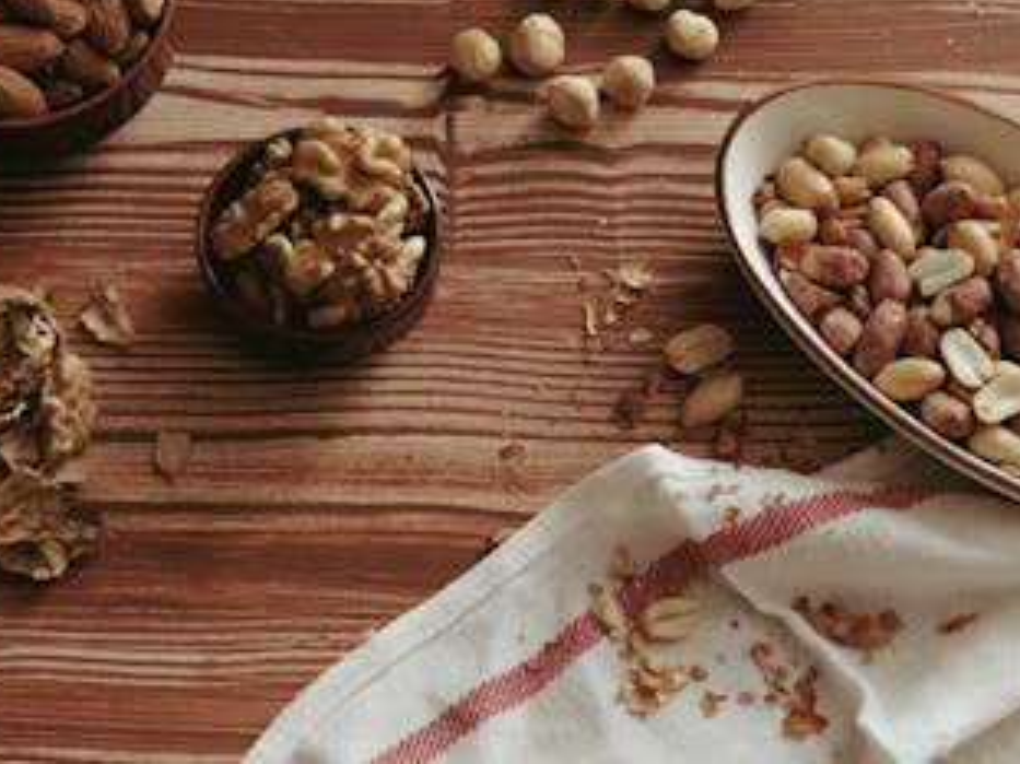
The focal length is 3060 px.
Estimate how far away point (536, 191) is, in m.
0.824
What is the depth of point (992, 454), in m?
0.763
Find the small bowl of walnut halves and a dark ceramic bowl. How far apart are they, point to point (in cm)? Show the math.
Small bowl of walnut halves: at (323, 241), depth ≈ 76.5 cm
Dark ceramic bowl: at (57, 119), depth ≈ 79.6 cm
Gap in the image plane ≈ 7.6 cm
Depth gap = 79.6 - 76.5 = 3.1 cm
Distance = √(gap in the image plane² + depth gap²) = √(7.6² + 3.1²) = 8.2 cm
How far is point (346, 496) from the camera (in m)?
0.780
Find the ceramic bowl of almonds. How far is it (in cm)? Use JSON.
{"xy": [21, 8], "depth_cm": 79.8}
